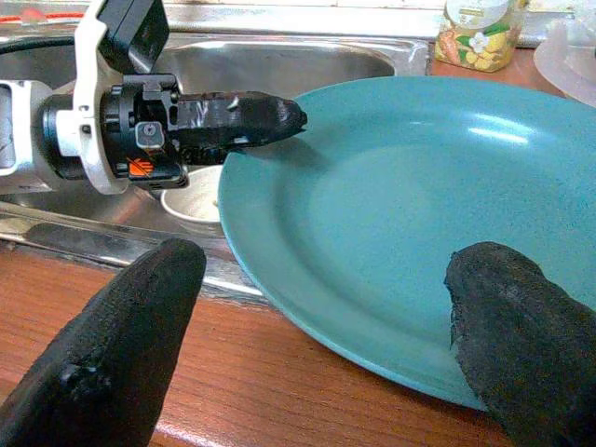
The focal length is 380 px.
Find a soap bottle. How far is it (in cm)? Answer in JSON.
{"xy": [479, 33], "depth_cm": 38.0}
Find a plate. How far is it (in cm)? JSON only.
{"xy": [346, 216], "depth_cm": 19.6}
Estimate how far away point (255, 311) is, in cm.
16.3
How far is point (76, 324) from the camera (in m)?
0.06
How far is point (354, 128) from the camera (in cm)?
25.3
